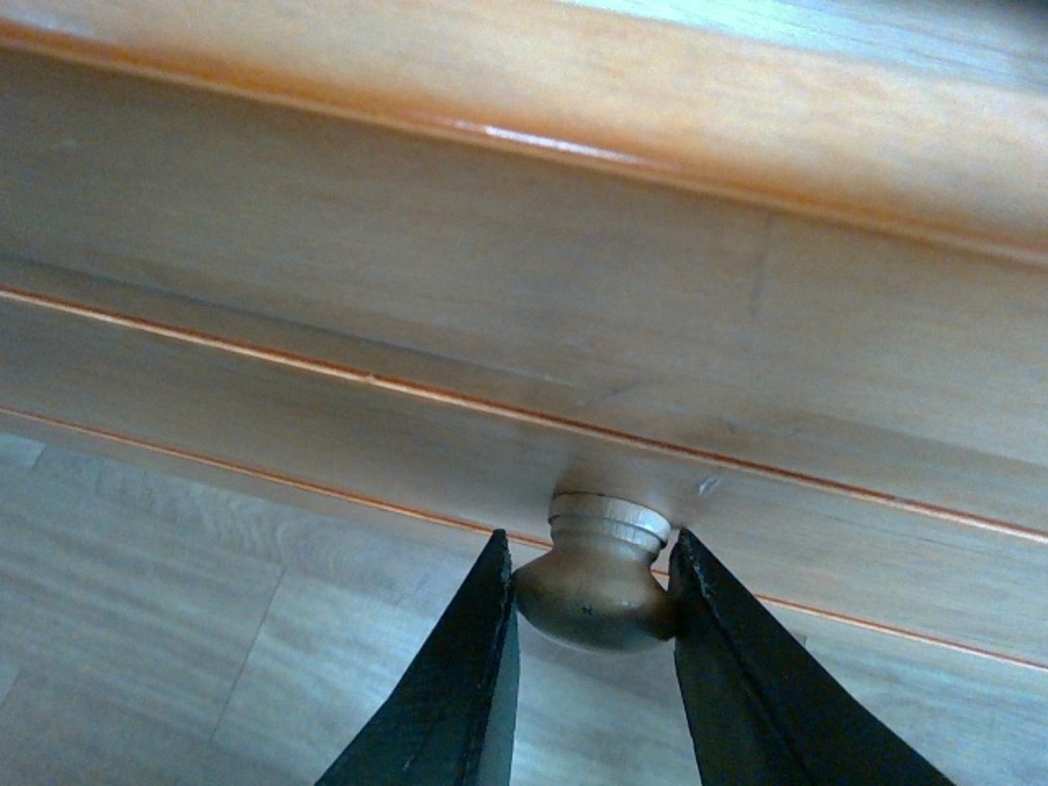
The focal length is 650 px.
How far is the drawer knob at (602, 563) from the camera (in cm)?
8.4
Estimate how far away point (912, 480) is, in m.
0.072
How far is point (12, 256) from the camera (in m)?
0.065
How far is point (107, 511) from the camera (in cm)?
41.7
